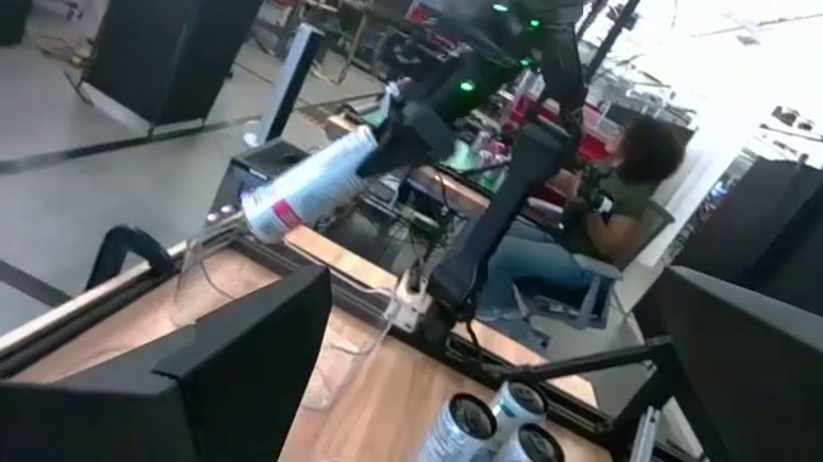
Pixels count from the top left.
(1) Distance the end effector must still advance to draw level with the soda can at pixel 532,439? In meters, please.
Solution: About 0.258 meters.
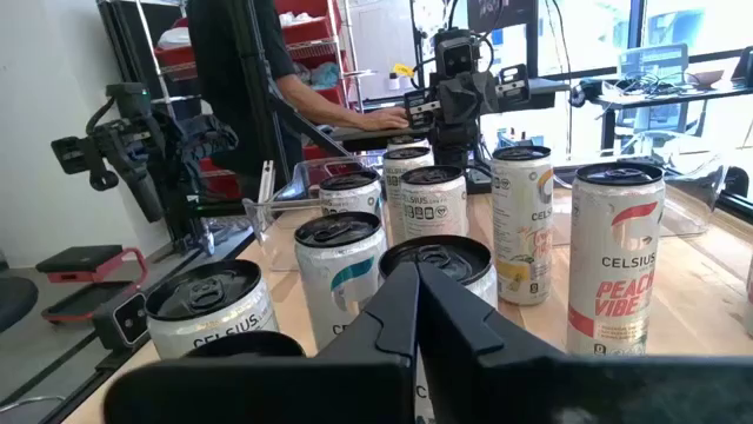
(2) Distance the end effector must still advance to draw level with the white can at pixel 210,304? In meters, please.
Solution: About 0.054 meters.
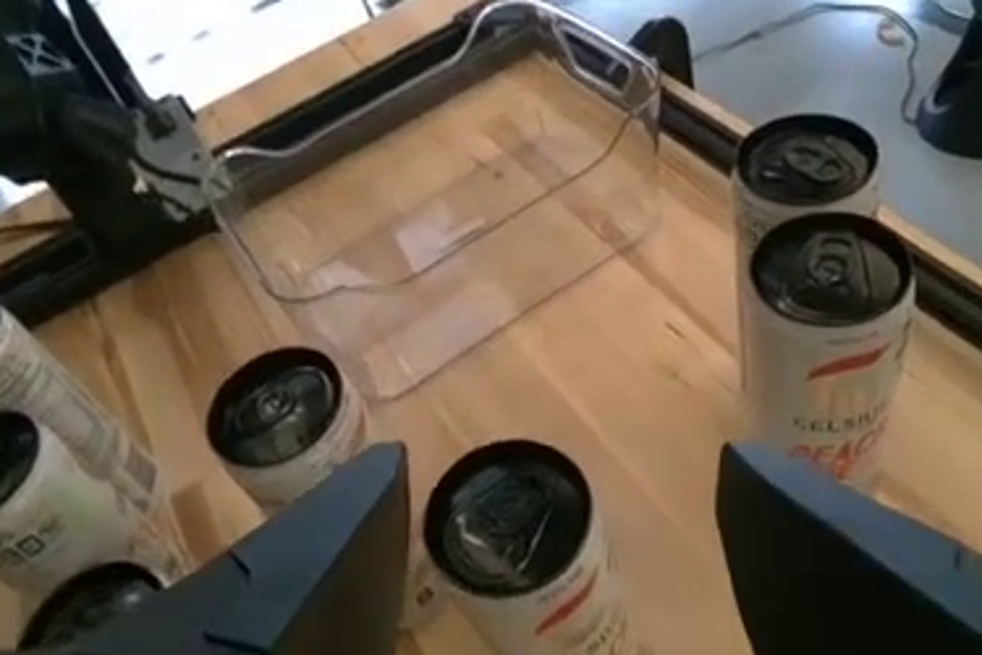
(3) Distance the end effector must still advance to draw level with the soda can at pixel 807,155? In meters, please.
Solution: About 0.245 meters.
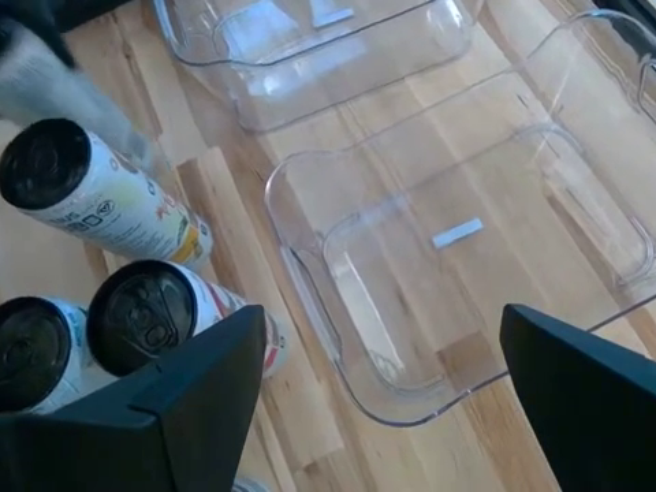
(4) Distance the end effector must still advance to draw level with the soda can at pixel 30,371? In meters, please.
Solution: About 0.072 meters.
